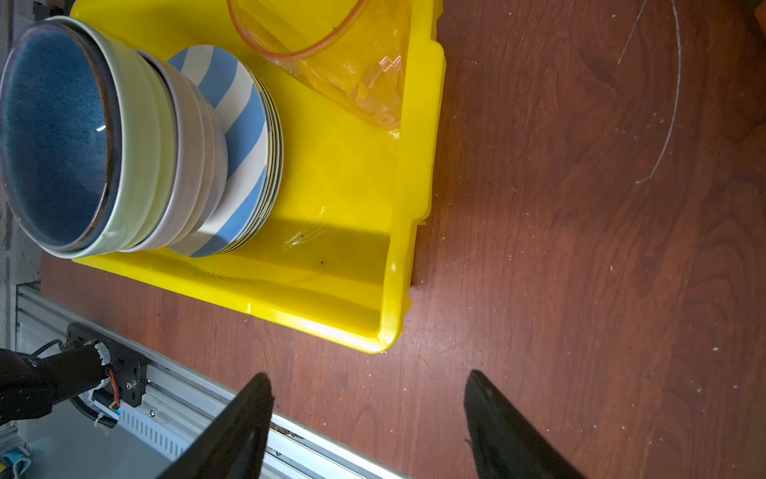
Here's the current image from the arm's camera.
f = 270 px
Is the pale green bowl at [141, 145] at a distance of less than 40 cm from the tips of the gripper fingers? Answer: Yep.
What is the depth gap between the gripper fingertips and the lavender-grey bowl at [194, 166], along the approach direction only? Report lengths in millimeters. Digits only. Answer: 147
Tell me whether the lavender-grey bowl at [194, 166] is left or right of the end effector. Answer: left
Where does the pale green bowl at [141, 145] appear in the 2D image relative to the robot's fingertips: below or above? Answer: Above.
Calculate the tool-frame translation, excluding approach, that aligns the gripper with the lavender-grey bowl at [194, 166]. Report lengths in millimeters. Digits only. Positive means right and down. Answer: (-131, -37)
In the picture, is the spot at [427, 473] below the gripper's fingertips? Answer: Yep.
